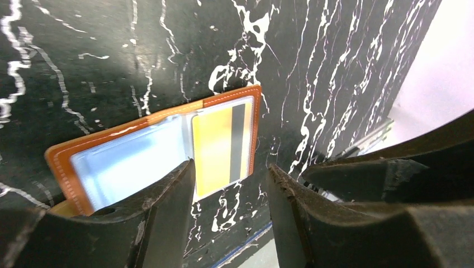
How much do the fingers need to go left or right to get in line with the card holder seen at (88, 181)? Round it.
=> Left: 0.09m.
